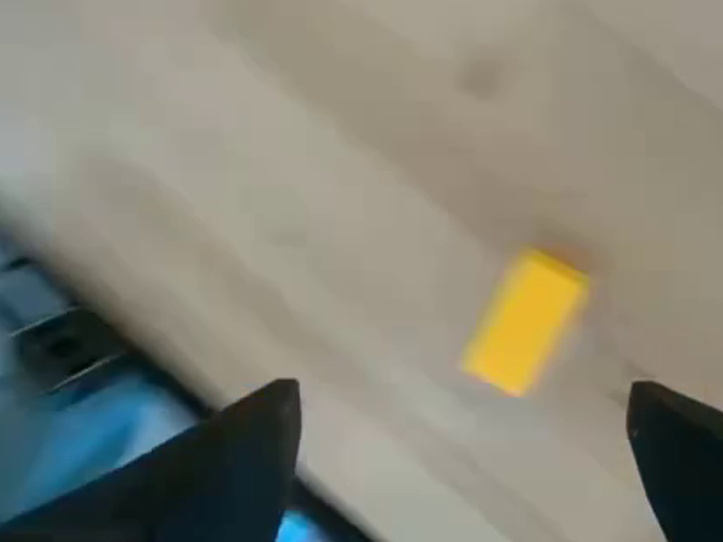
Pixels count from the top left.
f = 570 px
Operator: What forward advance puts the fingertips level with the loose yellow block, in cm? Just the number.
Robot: 12.8
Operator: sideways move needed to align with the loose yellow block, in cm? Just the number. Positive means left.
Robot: -3.5
